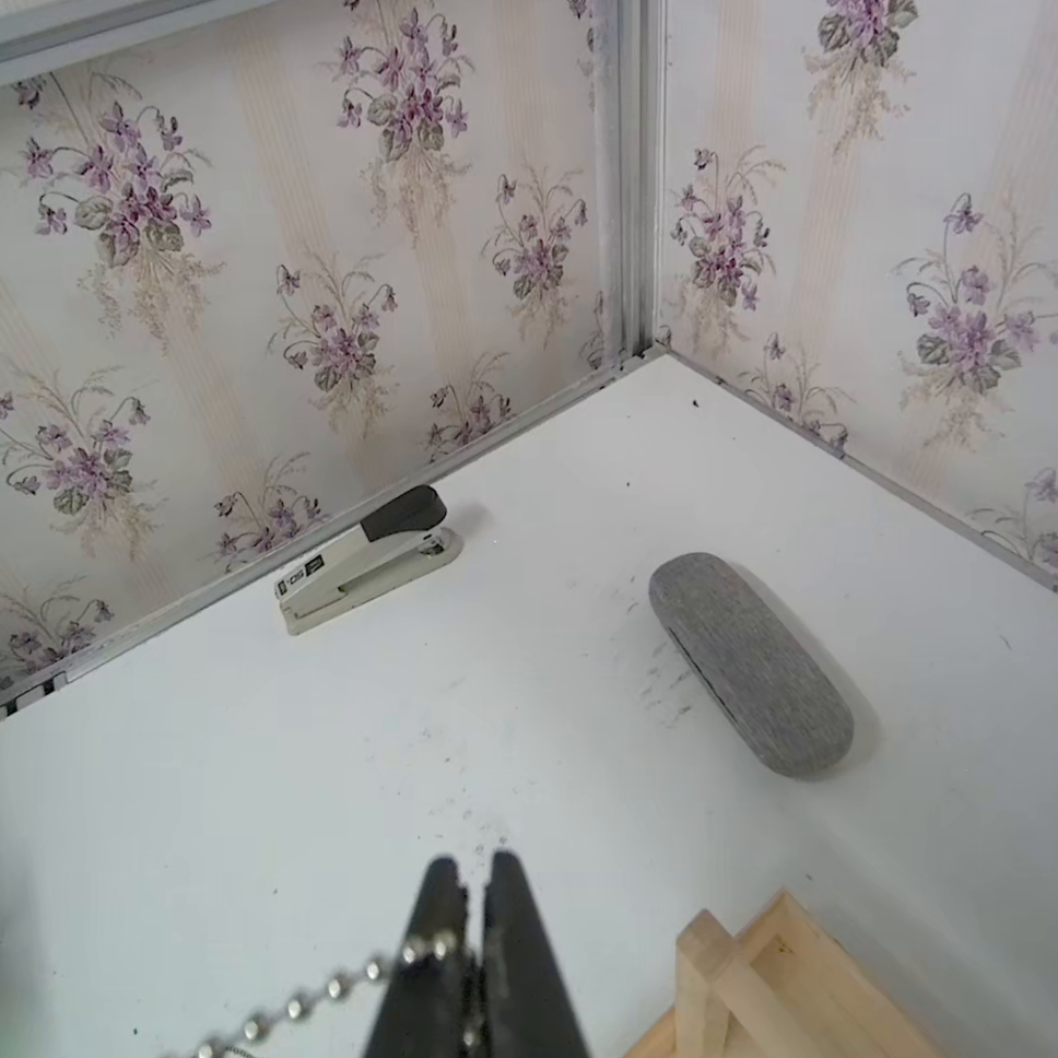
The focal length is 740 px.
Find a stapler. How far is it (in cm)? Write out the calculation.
Location: (398, 544)
Edges: (278, 601), (445, 518)
Size in the image = sqrt((445 - 278)^2 + (601 - 518)^2) = 186 px
Physical size ≈ 14.3 cm
Depth = focal length * physical size / size in the image = 740 * 14.3 / 186 = 56.9 cm
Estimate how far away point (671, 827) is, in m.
0.434
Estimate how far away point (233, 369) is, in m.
0.625
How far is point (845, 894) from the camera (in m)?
0.395
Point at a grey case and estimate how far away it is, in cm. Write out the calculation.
Location: (791, 717)
Edges: (711, 691), (792, 632)
Size in the image = sqrt((792 - 711)^2 + (691 - 632)^2) = 100 px
Physical size ≈ 6.4 cm
Depth = focal length * physical size / size in the image = 740 * 6.4 / 100 = 47.4 cm
